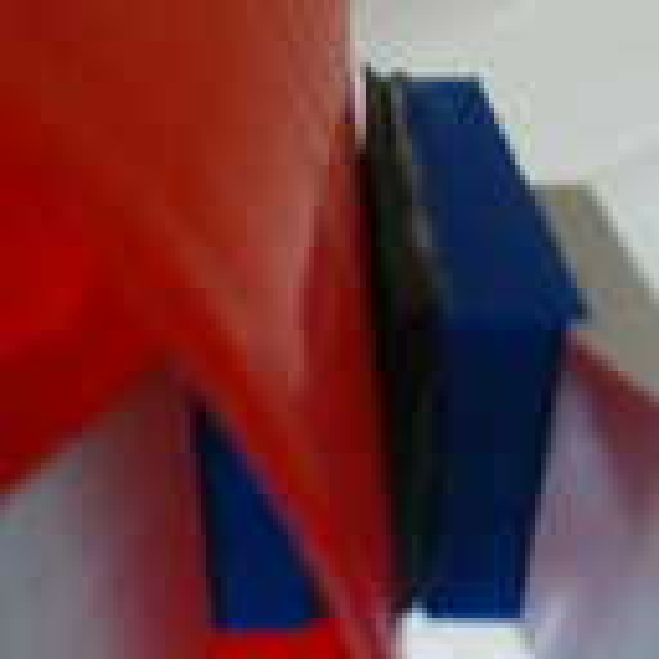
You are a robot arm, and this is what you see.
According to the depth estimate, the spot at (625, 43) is 13 cm from the camera.
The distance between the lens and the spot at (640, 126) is 14 cm.
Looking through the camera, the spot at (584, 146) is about 14 cm away.
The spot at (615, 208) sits 15 cm from the camera.
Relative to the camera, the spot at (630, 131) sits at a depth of 14 cm.
